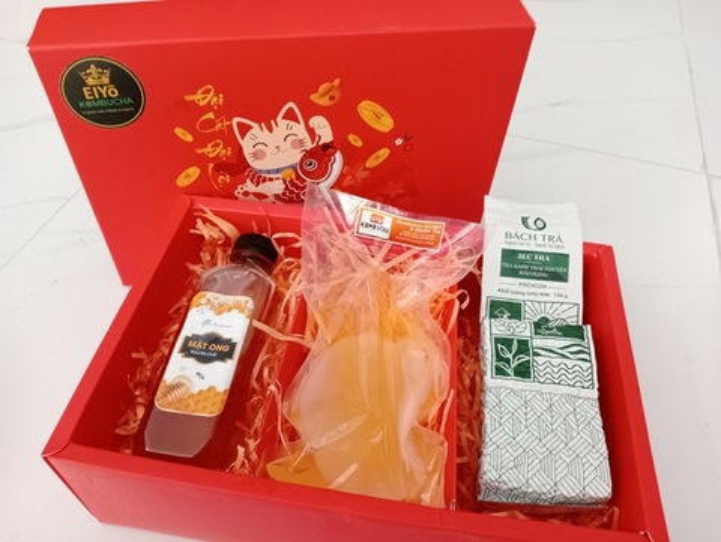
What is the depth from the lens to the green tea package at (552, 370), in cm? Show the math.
Edge pixels: (550, 204), (544, 505)
Real size across the line of sight: about 19.3 cm
Apparent size = sqrt((550 - 544)^2 + (505 - 204)^2) = 301 px
Focal length: about 580 px
Distance from the camera = focal length * real size / apparent size = 580 * 19.3 / 301 = 37.2 cm
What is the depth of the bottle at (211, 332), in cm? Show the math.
Edge pixels: (257, 232), (170, 455)
Real size across the line of sight: about 16.4 cm
Apparent size = sqrt((257 - 170)^2 + (455 - 232)^2) = 239 px
Distance from the camera = focal length * real size / apparent size = 580 * 16.4 / 239 = 39.8 cm
